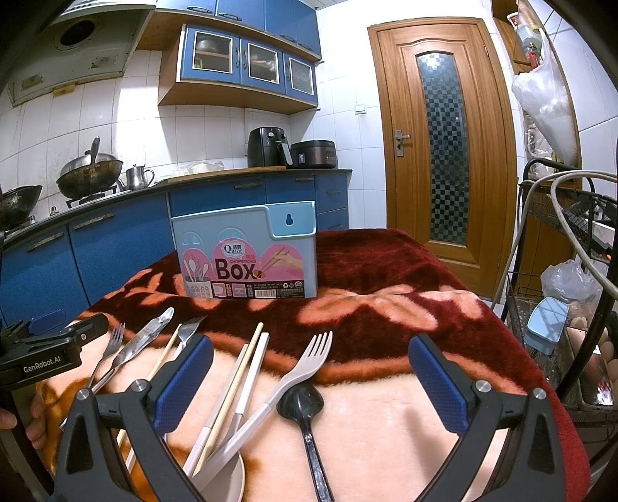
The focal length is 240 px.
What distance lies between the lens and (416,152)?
1241 millimetres

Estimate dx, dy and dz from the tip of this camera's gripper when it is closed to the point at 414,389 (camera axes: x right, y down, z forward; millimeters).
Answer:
(71, 47, 6)

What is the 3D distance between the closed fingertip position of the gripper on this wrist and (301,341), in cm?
7.6

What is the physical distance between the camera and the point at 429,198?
51.14 inches

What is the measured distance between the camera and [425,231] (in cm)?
138.7

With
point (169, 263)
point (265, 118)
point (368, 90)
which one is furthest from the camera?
point (265, 118)

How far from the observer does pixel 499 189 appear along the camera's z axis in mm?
987

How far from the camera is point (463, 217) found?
1207mm

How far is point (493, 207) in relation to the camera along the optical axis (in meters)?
1.048

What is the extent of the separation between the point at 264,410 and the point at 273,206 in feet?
0.843

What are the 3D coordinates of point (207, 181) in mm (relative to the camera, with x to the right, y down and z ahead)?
(-384, -328, 797)

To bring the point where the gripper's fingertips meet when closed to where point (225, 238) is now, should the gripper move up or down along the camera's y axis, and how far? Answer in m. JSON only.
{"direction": "up", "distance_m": 0.071}

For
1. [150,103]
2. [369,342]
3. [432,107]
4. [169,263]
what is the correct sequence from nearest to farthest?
[369,342] < [169,263] < [150,103] < [432,107]

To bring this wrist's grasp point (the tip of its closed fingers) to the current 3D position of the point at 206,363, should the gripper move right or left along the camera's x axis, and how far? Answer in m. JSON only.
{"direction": "left", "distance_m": 0.050}

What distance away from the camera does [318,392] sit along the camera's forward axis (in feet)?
0.457

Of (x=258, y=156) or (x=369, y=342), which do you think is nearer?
(x=369, y=342)

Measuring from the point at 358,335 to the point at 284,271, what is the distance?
11.8cm

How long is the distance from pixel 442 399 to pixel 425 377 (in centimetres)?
1.8

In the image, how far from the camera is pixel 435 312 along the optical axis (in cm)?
21.7

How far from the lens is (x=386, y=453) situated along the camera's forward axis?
0.313 ft

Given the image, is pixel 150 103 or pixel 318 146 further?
pixel 318 146

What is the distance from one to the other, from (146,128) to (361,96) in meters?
1.365

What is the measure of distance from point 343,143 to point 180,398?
1.738 m

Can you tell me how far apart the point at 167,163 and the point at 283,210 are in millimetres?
1167

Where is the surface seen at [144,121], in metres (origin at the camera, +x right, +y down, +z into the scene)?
(-0.892, -0.789, 0.860)

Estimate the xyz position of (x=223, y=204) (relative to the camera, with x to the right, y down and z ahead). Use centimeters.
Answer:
(-34.5, -25.2, 87.9)

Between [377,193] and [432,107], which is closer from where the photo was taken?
[432,107]
